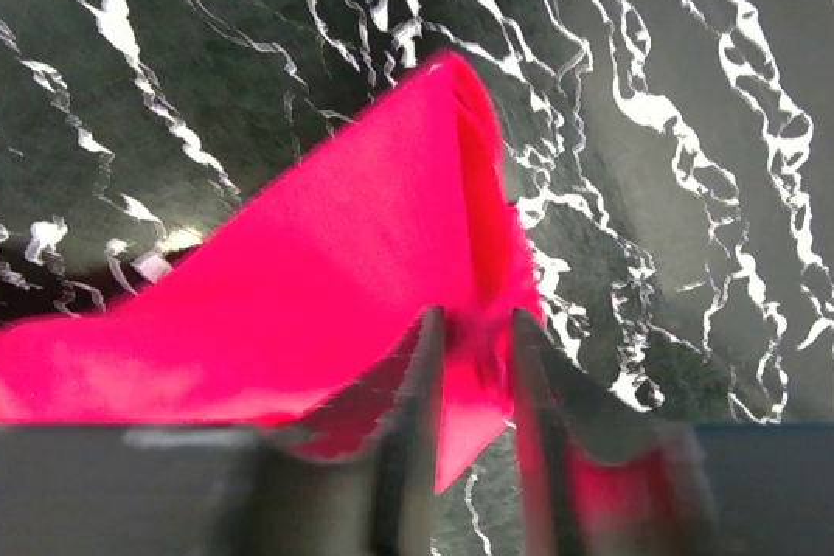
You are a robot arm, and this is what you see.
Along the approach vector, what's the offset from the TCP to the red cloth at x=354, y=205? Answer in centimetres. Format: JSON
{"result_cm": 10.2}

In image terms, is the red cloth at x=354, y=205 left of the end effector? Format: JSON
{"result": true}

